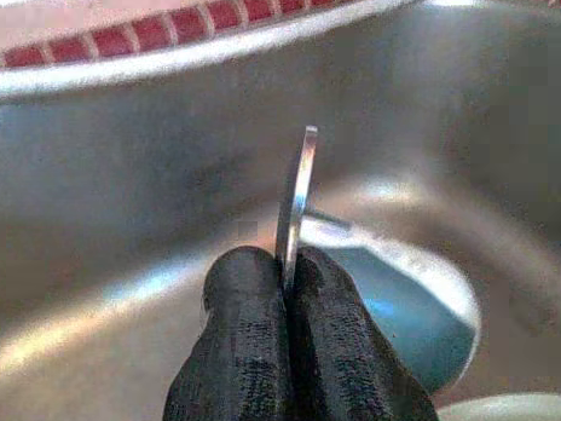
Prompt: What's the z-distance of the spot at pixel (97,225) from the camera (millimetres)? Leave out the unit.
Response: 248

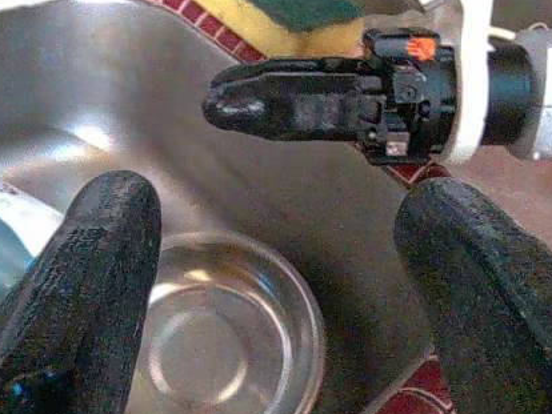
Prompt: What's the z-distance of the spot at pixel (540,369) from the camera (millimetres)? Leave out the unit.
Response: 66

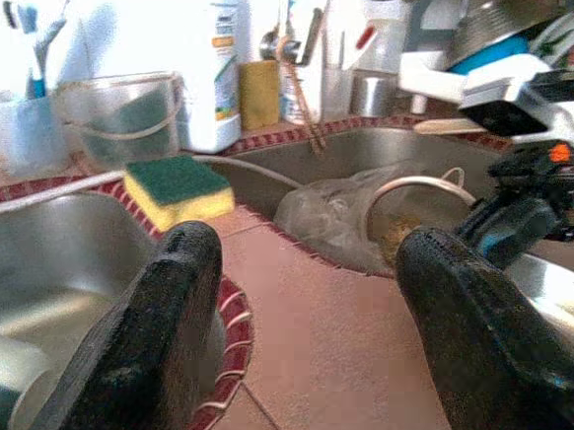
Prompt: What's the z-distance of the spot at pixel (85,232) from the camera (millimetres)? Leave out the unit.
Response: 409

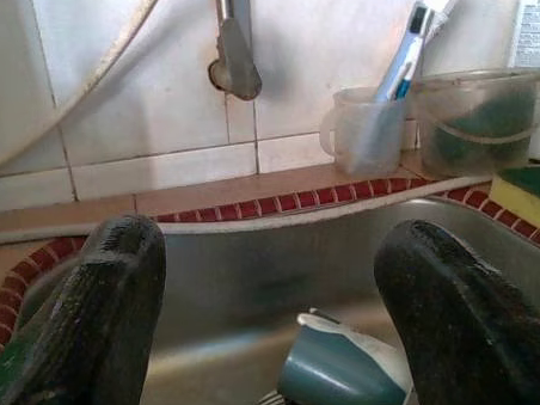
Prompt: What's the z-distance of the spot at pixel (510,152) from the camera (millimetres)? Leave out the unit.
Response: 446

